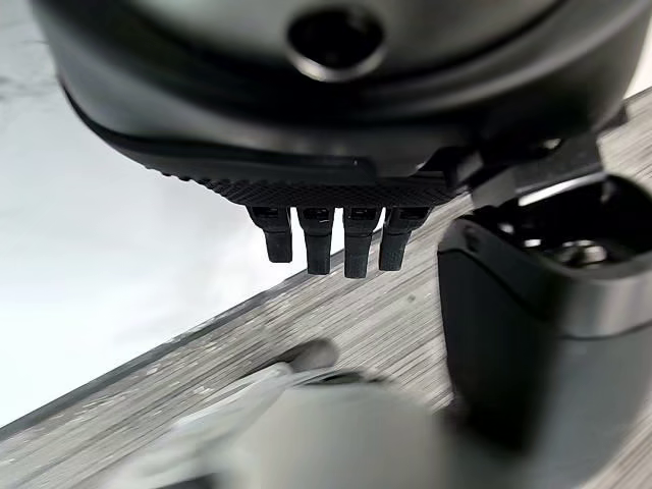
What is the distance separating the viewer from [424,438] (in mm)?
100

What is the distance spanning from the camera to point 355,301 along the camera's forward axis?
611 mm

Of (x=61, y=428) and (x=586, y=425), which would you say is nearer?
(x=586, y=425)

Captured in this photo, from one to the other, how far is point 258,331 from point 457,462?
51.4 cm

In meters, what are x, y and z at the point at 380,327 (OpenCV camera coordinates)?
(0.081, 0.142, 0.609)

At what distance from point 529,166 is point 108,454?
2.197 feet

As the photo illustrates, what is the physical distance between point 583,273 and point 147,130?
8.7cm

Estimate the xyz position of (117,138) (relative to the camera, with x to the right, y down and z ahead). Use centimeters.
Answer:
(-4.4, -2.3, 6.2)

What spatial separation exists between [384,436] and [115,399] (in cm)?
57.5

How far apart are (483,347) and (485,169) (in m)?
0.044

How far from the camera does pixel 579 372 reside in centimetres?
6.9

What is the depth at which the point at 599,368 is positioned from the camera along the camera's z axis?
0.069 metres

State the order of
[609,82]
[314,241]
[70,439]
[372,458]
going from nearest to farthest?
[609,82] < [372,458] < [314,241] < [70,439]

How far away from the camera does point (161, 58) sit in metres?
0.047

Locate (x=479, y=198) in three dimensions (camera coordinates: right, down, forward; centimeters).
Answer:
(3.0, -1.2, 6.5)

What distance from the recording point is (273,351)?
0.561m

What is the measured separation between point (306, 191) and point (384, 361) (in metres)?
0.571

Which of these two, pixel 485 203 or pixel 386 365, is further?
pixel 386 365

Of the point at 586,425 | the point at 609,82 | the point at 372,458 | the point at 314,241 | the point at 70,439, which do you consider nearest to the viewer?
the point at 609,82

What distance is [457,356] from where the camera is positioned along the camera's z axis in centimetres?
8.8

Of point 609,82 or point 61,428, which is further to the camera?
point 61,428

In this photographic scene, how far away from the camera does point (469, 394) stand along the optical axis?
94 millimetres

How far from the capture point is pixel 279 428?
131 millimetres
